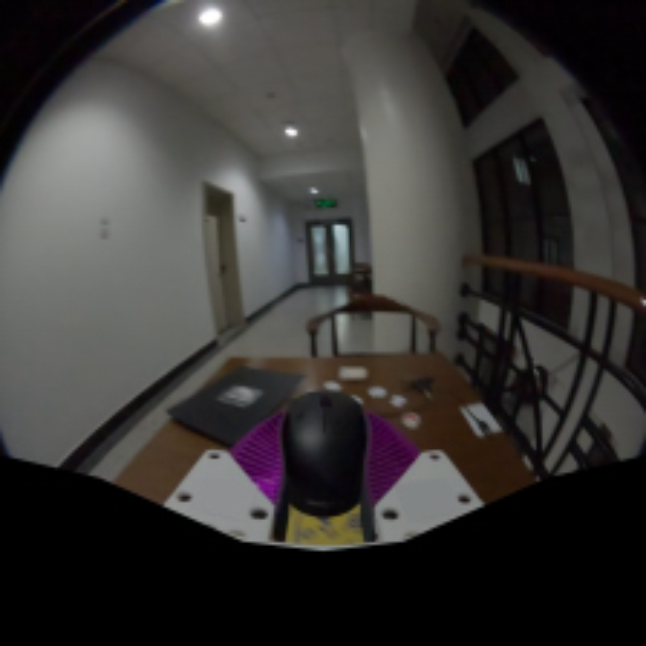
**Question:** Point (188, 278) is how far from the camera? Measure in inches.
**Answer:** 98.2 inches.

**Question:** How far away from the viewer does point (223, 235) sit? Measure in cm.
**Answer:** 350.1 centimetres.

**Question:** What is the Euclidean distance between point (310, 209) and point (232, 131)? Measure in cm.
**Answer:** 430.7 centimetres.

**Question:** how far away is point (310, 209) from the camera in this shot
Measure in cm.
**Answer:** 694.2 centimetres.

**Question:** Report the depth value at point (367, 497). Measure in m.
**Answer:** 0.073 metres.

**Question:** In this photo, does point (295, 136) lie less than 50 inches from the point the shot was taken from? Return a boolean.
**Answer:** False

